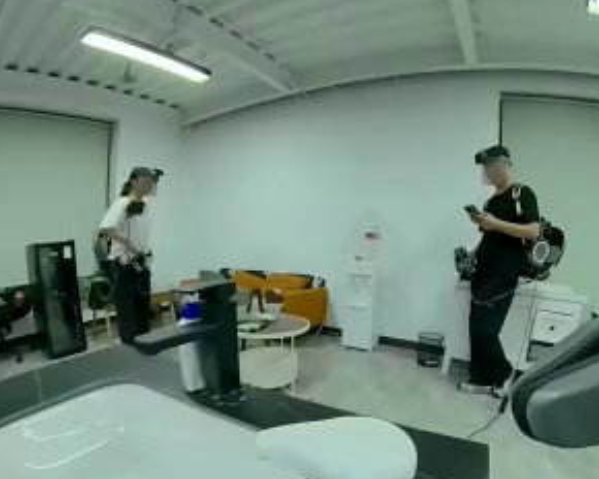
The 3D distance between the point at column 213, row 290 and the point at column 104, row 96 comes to 4.9m.
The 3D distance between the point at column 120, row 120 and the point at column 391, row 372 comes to 4.7m.
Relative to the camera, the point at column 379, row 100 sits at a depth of 3.5m.
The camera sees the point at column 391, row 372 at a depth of 2.4m.
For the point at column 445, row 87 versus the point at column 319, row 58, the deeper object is the point at column 319, row 58.
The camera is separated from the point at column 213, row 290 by 0.5m.
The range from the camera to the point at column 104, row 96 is 4.1m.
